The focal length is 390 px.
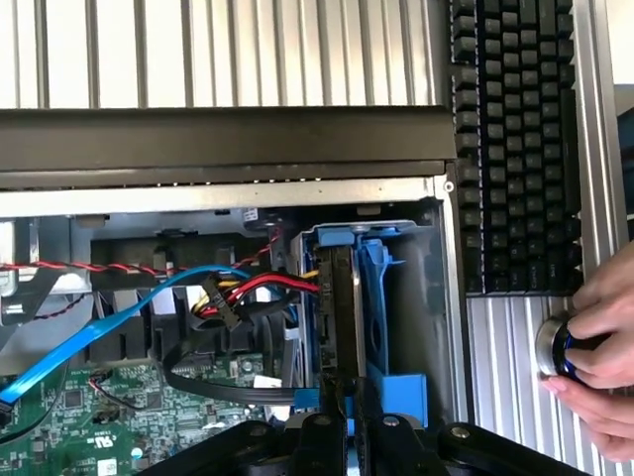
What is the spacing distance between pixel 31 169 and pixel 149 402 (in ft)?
0.69

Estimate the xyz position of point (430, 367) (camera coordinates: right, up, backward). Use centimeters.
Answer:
(6.3, -6.8, -21.3)

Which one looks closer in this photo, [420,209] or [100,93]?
[420,209]

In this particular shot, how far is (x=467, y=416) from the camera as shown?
0.18 metres

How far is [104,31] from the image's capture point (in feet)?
1.10

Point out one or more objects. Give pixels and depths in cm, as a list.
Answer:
- disk [339,317]: 19.2 cm

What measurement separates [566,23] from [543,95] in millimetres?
75

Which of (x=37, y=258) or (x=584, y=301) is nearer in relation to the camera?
(x=37, y=258)

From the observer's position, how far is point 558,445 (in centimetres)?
37.1

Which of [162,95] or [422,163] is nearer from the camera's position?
[422,163]

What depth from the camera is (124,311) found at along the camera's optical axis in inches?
7.57

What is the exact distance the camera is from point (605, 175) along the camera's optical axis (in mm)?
391

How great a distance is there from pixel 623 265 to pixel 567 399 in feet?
0.43

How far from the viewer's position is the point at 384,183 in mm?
180

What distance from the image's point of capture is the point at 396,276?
0.24m

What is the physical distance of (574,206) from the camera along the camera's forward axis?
0.35 metres

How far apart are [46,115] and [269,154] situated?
9.7cm

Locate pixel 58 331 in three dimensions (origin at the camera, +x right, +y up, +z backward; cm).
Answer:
(-19.8, -6.8, -29.6)
